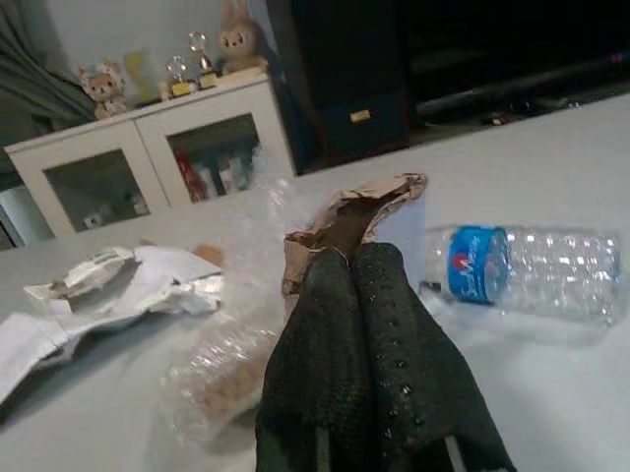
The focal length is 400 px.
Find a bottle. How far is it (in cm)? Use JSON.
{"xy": [554, 272], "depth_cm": 24.6}
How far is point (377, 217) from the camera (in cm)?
11.5
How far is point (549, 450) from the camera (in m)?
0.16
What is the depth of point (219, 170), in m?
1.13
